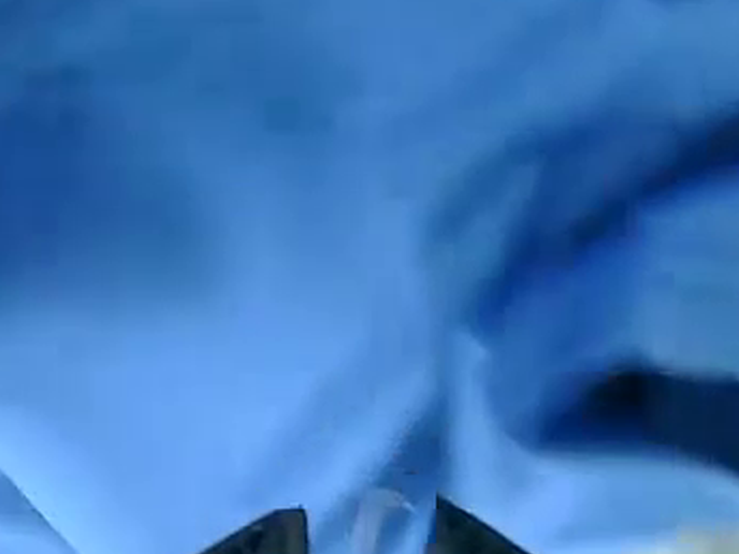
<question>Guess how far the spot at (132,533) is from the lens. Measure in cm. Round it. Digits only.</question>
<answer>16</answer>
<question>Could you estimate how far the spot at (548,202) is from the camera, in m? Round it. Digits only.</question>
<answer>0.17</answer>
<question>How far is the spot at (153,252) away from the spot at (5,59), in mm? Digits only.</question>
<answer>35</answer>
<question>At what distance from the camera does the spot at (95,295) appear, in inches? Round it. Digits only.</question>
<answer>6</answer>
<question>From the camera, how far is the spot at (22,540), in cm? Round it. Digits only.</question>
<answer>16</answer>
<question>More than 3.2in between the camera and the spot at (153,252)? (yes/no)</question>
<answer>Yes</answer>
